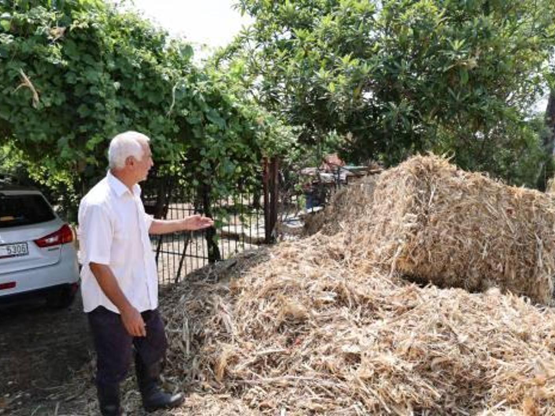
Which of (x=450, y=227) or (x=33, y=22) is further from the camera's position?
(x=450, y=227)

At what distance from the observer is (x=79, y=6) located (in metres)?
4.17

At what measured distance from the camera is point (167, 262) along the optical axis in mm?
8038

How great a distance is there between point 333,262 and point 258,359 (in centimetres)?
131

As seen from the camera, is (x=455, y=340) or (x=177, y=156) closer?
(x=455, y=340)

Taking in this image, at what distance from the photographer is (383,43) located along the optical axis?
6664 millimetres

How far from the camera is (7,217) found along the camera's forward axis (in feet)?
17.2

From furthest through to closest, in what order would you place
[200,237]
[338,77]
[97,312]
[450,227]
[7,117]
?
1. [200,237]
2. [338,77]
3. [450,227]
4. [7,117]
5. [97,312]

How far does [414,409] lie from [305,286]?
1222mm

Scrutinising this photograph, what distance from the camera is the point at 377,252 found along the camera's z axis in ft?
15.1

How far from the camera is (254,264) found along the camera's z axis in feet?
15.3

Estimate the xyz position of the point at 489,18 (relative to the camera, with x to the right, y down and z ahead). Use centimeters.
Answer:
(261, -234, 632)

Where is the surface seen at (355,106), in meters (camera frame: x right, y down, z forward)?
(1.02, -1.34, 6.68)

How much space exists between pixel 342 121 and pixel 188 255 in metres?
2.90

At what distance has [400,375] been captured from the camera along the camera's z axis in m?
3.24

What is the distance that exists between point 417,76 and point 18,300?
5369 mm

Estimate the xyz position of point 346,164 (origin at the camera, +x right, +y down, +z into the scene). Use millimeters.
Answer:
(998, -637, 7448)

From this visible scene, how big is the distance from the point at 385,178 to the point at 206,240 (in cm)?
206

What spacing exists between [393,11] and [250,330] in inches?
185

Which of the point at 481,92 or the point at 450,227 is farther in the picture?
the point at 481,92

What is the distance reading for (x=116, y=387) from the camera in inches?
128

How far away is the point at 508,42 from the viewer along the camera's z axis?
21.6ft

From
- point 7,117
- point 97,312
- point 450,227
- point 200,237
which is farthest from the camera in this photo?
point 200,237
